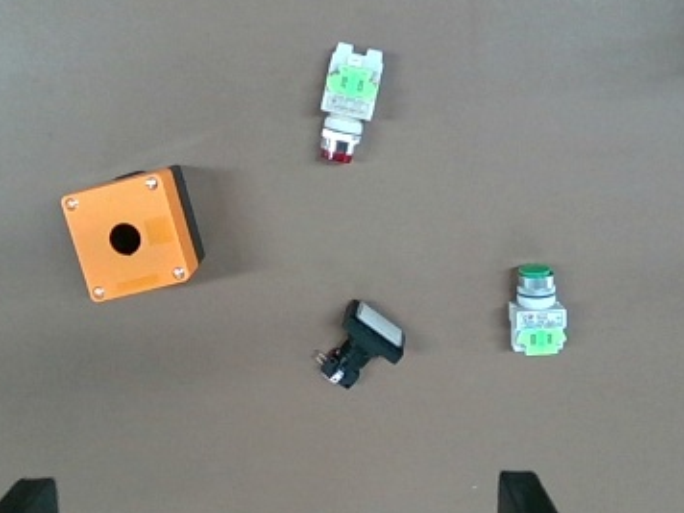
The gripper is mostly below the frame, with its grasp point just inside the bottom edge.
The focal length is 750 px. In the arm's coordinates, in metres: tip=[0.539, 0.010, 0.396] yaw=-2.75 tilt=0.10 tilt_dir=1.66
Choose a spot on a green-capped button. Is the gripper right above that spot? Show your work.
Green-capped button: pixel (538, 312)
Going straight down, the gripper lands at: (332, 196)
Gap right in the image ≈ 0.151 m
Gap up in the image ≈ -0.084 m
Image right, in the arm's axes = (cos(yaw), sin(yaw)) = (cos(-2.75), sin(-2.75)) = (-0.924, -0.382)
Image up, in the arm's axes = (-sin(yaw), cos(yaw)) = (0.382, -0.924)
Move = gap right × image right + gap up × image up = 0.151 × (-0.924, -0.382) + (-0.084) × (0.382, -0.924) = (-0.172, 0.020) m
New position = tip + move = (0.539, 0.010) + (-0.172, 0.020) = (0.367, 0.030) m
Distance to move = √((-0.172)² + 0.020²) = 0.173 m
Lined up (within 0.02 m)? 0.173 ≥ 0.02, so no
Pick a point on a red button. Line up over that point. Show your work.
Red button: pixel (348, 100)
Going straight down, the gripper lands at: (332, 196)
Gap right in the image ≈ 0.013 m
Gap up in the image ≈ 0.073 m
Image right, in the arm's axes = (cos(yaw), sin(yaw)) = (cos(-2.75), sin(-2.75)) = (-0.924, -0.382)
Image up, in the arm's axes = (-sin(yaw), cos(yaw)) = (0.382, -0.924)
Move = gap right × image right + gap up × image up = 0.013 × (-0.924, -0.382) + 0.073 × (0.382, -0.924) = (0.016, -0.072) m
New position = tip + move = (0.539, 0.010) + (0.016, -0.072) = (0.555, -0.062) m
Distance to move = √(0.016² + (-0.072)²) = 0.074 m
Already lined up (within 0.02 m)? 0.074 ≥ 0.02, so no
